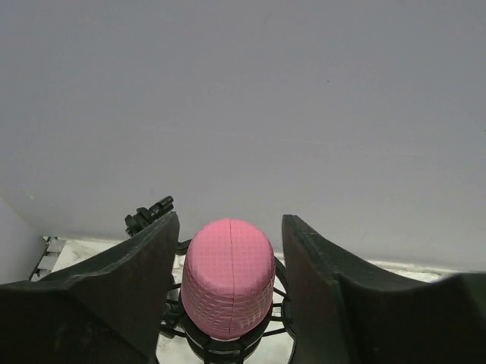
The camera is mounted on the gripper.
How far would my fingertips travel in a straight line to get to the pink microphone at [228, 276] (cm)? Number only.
3.9
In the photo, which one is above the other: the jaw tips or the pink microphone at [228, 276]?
the jaw tips
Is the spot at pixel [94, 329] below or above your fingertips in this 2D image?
below
